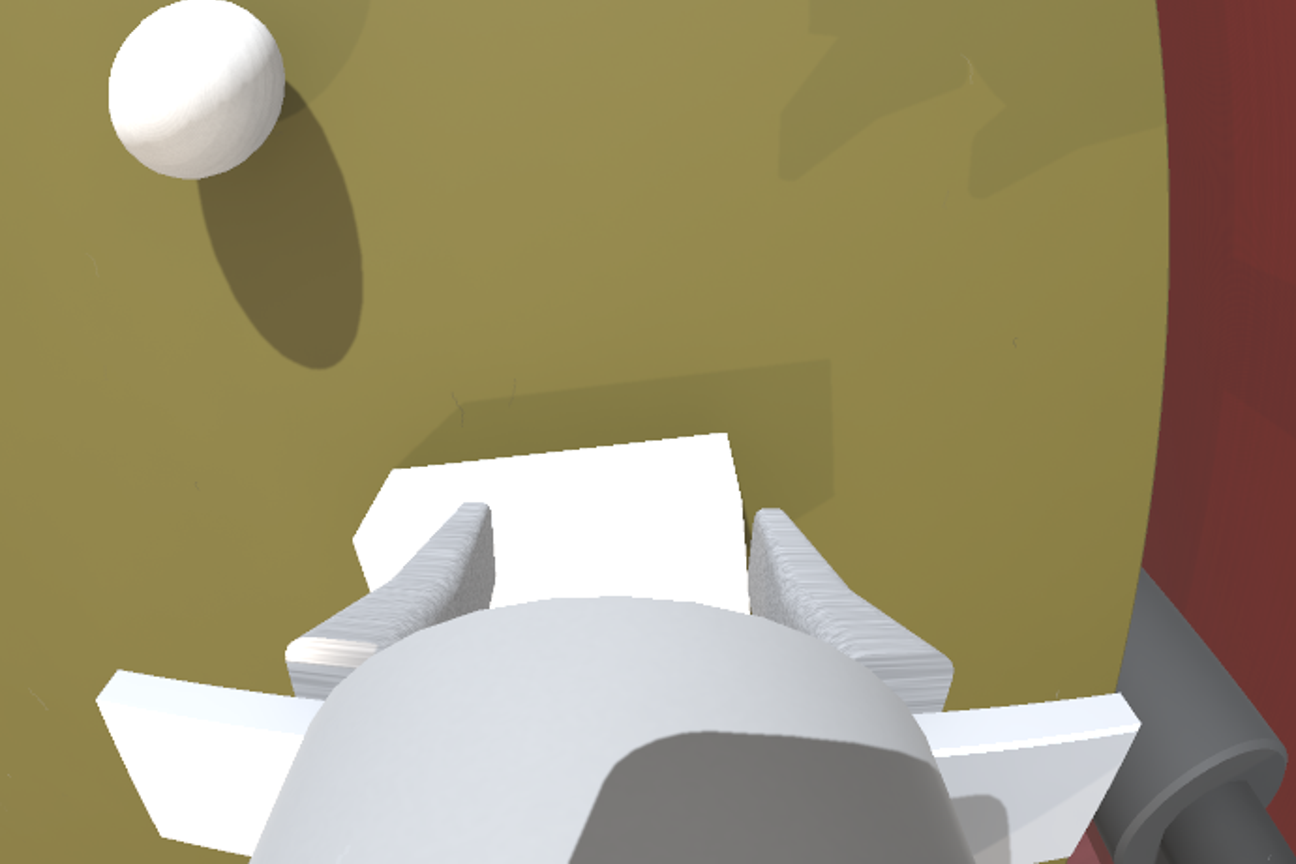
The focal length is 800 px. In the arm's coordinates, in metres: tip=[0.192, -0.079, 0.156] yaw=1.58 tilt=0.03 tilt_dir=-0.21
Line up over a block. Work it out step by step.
Block: pixel (580, 521)
Where the gripper would land: (629, 361)
Gap right in the image ≈ -0.010 m
Gap up in the image ≈ -0.024 m
Image right, in the arm's axes = (cos(yaw), sin(yaw)) = (cos(1.58), sin(1.58)) = (-0.009, 1.000)
Image up, in the arm's axes = (-sin(yaw), cos(yaw)) = (-1.000, -0.009)
Move = gap right × image right + gap up × image up = -0.010 × (-0.009, 1.000) + (-0.024) × (-1.000, -0.009) = (0.024, -0.010) m
Target = tip + move = (0.192, -0.079) + (0.024, -0.010) = (0.216, -0.089) m
Distance to move = √(0.024² + (-0.010)²) = 0.026 m
Lined up before moving (within 0.02 m)? 0.026 ≥ 0.02, so no
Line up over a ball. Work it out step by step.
Ball: pixel (195, 89)
Where the gripper would land: (629, 361)
Gap right in the image ≈ -0.085 m
Gap up in the image ≈ 0.069 m
Image right, in the arm's axes = (cos(yaw), sin(yaw)) = (cos(1.58), sin(1.58)) = (-0.009, 1.000)
Image up, in the arm's axes = (-sin(yaw), cos(yaw)) = (-1.000, -0.009)
Move = gap right × image right + gap up × image up = -0.085 × (-0.009, 1.000) + 0.069 × (-1.000, -0.009) = (-0.068, -0.086) m
Target = tip + move = (0.192, -0.079) + (-0.068, -0.086) = (0.124, -0.165) m
Distance to move = √((-0.068)² + (-0.086)²) = 0.110 m
Lined up before moving (within 0.02 m)? 0.110 ≥ 0.02, so no
